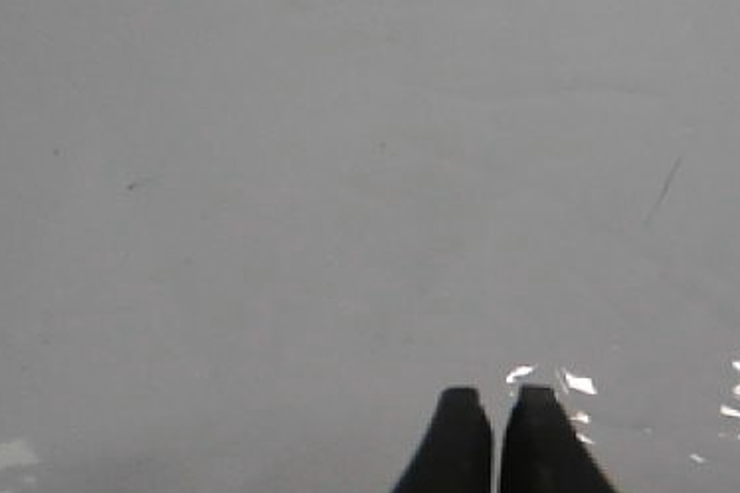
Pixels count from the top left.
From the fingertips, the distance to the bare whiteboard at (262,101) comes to 12.3 cm.
